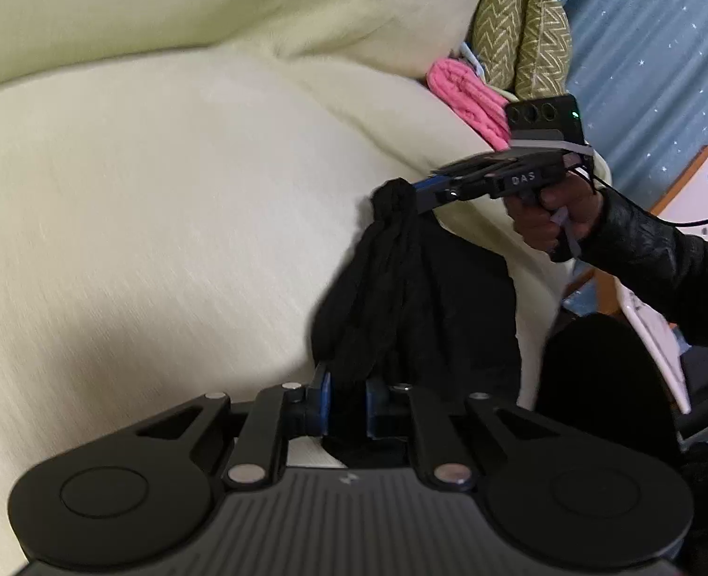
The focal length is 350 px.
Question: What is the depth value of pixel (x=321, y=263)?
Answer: 9.5 in

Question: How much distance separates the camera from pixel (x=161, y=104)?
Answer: 11.0 in

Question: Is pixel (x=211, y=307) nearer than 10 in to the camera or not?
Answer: Yes

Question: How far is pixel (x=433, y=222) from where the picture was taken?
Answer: 12.7 in

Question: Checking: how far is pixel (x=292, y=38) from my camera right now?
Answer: 18.0 in

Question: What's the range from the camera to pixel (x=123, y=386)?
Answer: 5.2 in

